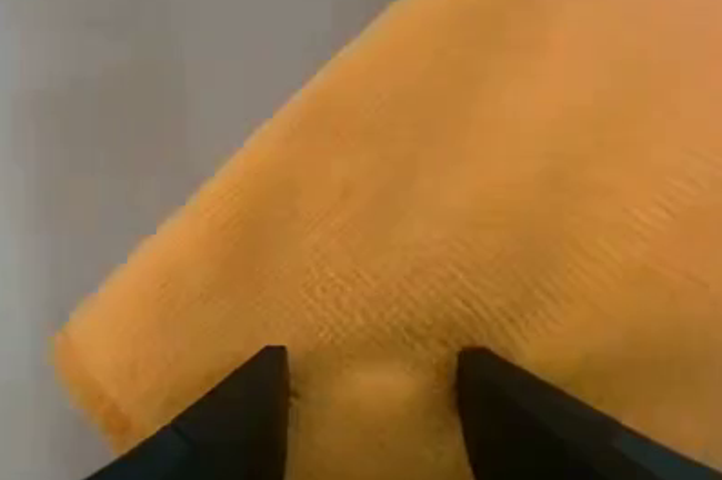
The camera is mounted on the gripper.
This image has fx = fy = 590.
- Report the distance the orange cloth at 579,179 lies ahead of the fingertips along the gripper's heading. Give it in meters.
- 0.017 meters
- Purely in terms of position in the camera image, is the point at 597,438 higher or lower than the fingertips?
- lower
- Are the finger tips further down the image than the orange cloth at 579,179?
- yes
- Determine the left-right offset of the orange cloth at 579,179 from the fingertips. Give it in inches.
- 1.5 inches to the right
